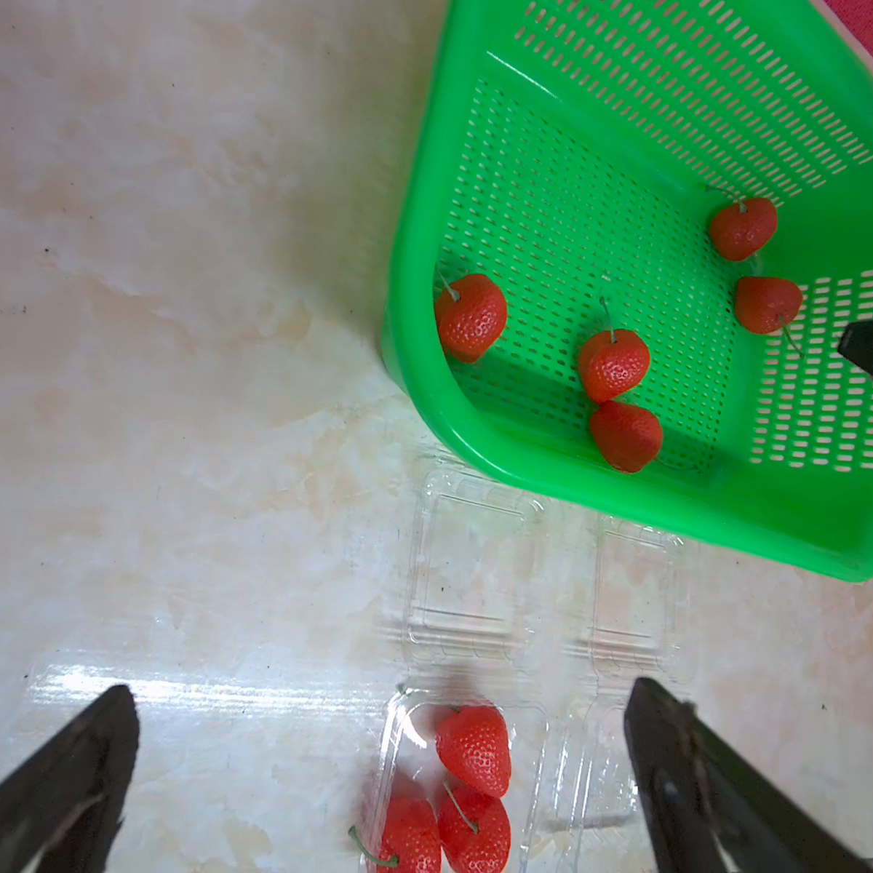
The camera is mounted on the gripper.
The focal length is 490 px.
gap fingertips the filled container seen at column 388, row 754 (cm) = 20.6
